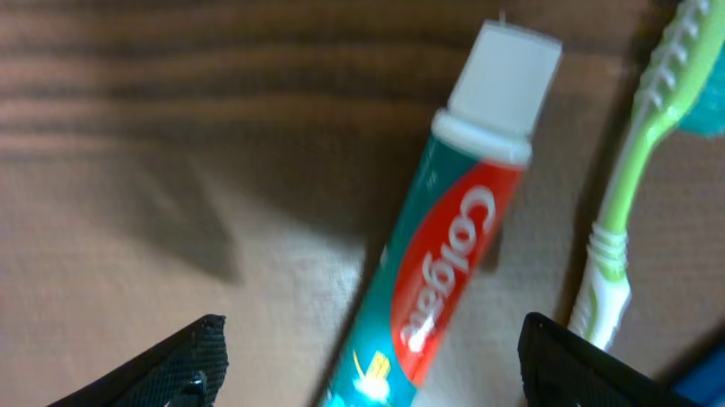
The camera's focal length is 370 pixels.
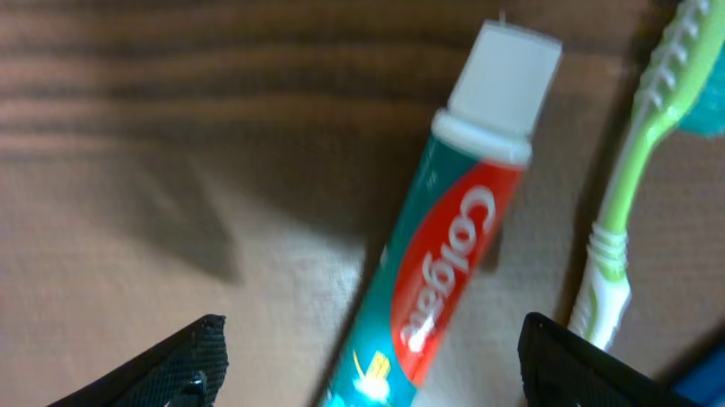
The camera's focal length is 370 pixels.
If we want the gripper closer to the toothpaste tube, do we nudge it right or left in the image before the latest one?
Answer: right
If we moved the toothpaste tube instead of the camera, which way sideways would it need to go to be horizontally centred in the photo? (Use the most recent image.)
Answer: left
